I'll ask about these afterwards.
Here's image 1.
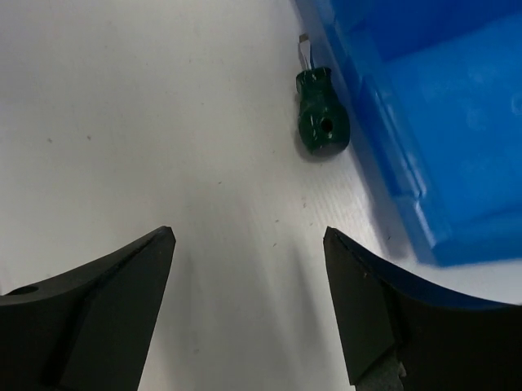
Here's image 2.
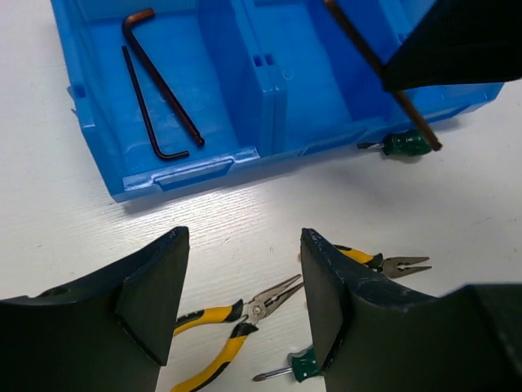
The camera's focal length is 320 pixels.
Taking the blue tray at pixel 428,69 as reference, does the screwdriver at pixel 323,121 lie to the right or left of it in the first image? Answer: left
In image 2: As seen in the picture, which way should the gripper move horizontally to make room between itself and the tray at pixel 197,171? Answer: right
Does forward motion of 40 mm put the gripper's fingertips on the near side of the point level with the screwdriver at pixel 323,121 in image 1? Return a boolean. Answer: true
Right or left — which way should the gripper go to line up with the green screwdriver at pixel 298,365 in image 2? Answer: right
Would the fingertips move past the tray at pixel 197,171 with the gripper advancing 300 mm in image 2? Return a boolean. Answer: true
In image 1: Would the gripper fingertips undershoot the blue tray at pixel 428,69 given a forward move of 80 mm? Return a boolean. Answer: true
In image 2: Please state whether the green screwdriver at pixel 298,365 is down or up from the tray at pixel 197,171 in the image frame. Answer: down
